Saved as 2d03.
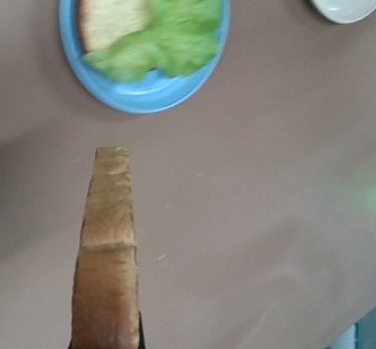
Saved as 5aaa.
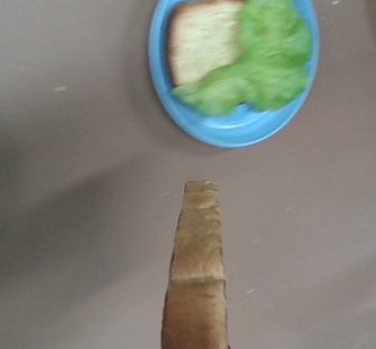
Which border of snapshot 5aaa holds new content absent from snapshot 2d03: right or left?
left
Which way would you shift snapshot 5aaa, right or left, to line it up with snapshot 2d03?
left
